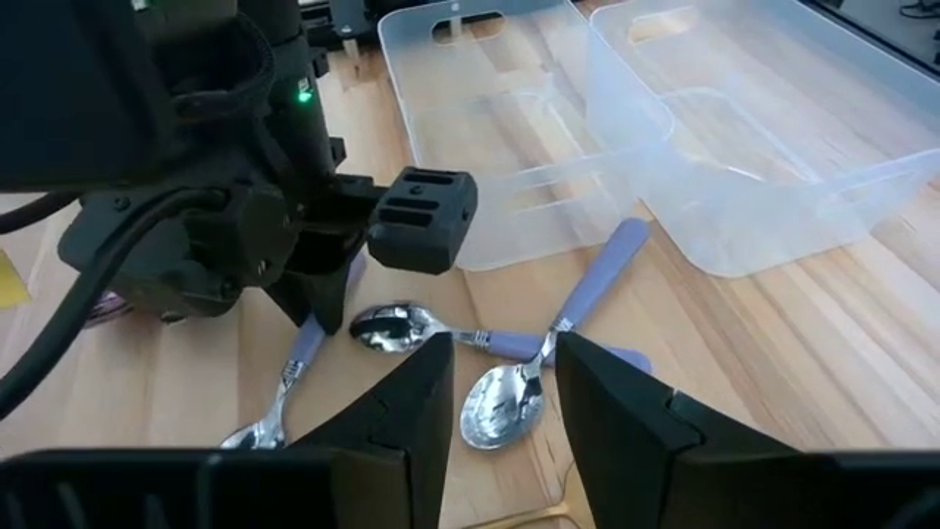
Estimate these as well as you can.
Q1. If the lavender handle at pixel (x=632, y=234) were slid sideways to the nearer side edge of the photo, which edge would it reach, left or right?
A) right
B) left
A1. A

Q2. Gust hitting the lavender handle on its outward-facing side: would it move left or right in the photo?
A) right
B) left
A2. B

